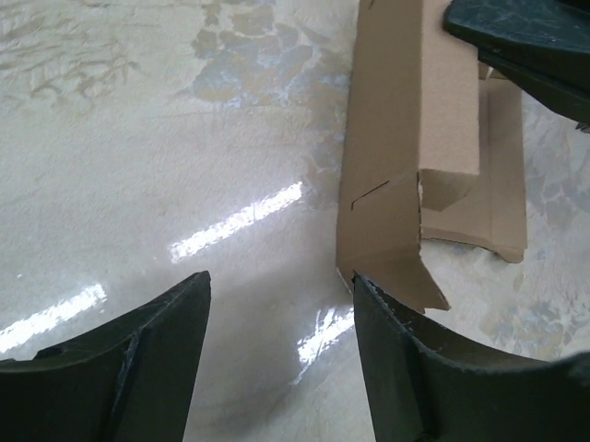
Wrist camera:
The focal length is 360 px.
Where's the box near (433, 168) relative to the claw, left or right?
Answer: right
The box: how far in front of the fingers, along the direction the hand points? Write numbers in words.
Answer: twenty millimetres
